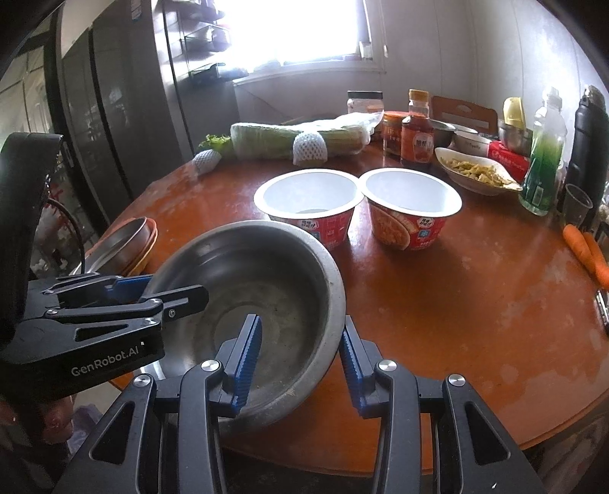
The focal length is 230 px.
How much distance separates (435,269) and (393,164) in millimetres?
282

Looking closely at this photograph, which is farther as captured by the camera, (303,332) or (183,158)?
(183,158)

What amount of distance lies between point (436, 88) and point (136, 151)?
1667mm

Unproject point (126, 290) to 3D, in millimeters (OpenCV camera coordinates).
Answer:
(-128, 22, 138)

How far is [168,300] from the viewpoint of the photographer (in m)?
0.129

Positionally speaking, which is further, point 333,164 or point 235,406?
point 333,164

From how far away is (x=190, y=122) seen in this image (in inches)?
33.38

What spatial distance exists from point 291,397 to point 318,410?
56 mm

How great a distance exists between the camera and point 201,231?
0.961 feet

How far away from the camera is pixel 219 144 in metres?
0.473

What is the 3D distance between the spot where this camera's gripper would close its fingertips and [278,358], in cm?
3.5

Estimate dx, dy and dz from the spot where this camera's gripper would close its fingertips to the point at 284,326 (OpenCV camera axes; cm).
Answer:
(-1.2, 1.0, 2.9)

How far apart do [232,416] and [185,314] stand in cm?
8.5

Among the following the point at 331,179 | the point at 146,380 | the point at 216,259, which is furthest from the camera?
the point at 331,179

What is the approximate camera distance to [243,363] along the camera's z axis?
0.280 feet

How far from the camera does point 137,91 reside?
635mm

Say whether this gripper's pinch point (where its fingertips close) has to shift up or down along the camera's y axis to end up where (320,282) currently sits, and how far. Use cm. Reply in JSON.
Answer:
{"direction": "up", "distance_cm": 2.3}

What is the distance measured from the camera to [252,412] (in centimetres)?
8.5

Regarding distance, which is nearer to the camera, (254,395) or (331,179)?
(254,395)

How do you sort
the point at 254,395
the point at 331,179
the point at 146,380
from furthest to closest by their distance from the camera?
the point at 331,179, the point at 254,395, the point at 146,380

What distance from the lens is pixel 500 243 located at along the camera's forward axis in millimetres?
210

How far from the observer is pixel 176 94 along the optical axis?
70.8 cm

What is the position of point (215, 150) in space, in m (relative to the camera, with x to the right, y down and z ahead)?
(-0.195, -0.252, 0.476)

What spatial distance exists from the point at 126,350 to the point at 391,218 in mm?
210

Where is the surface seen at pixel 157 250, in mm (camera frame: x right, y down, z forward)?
(-192, -13, 277)

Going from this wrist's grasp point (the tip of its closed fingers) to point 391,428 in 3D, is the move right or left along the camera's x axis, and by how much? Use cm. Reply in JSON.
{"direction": "right", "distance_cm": 2.5}

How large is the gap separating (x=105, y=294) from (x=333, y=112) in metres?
1.445
